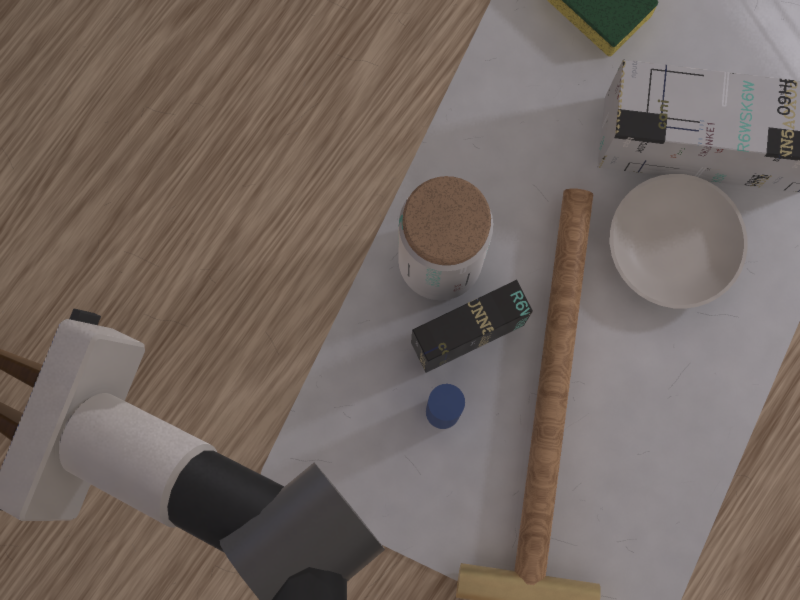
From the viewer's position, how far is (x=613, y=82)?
42.22 inches

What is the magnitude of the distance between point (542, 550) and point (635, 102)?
0.357 meters

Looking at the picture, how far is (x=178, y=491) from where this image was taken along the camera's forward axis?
0.673 m

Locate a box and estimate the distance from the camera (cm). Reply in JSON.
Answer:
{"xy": [471, 326], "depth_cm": 101.1}

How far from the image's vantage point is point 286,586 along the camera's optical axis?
0.635m

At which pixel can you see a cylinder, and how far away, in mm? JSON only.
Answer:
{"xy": [445, 406], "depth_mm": 994}

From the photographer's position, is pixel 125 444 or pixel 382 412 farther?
pixel 382 412

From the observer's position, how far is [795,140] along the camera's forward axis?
1019 mm

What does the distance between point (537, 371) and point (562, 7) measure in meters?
0.311

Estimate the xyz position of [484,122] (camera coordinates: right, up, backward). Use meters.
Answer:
(0.072, 0.150, -1.116)

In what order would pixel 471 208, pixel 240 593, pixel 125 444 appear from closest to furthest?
pixel 125 444 → pixel 471 208 → pixel 240 593

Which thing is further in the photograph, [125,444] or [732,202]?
[732,202]

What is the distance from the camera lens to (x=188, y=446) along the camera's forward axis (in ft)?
2.248

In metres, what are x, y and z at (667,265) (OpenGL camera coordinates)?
(0.222, 0.029, -1.091)

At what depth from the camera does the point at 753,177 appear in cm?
108.1

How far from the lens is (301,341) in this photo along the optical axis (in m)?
1.085

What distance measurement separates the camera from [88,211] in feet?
3.621

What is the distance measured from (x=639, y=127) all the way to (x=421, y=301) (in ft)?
0.742

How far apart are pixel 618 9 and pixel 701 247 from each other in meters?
0.211
